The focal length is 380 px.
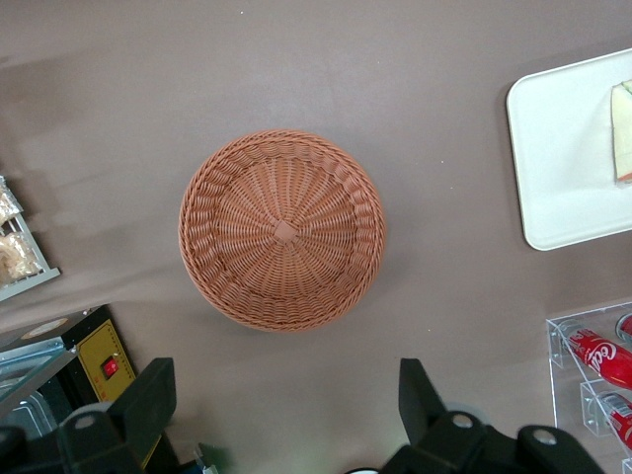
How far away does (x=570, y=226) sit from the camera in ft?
1.973

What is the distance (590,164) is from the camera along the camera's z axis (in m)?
0.581

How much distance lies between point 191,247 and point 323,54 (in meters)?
0.334

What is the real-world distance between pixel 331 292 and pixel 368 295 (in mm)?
71

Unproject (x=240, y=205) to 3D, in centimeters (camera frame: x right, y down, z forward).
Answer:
(-11.8, -5.5, 57.6)

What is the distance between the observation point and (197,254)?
22.05 inches

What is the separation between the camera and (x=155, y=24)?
0.533m

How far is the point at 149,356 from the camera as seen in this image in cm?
64.3

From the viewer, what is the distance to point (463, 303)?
630mm

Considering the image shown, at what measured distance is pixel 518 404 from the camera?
0.672 m

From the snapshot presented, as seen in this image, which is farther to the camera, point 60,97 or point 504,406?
point 504,406

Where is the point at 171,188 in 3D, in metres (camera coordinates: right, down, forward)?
(-0.225, -0.082, 0.582)

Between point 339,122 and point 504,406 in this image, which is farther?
point 504,406

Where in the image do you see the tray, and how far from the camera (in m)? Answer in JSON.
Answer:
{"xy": [553, 148], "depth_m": 0.575}

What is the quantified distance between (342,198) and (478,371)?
385 millimetres

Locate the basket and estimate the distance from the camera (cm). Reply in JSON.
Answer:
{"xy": [282, 229], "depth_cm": 58.3}

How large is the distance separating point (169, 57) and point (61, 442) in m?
0.564

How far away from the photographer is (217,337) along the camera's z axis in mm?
637
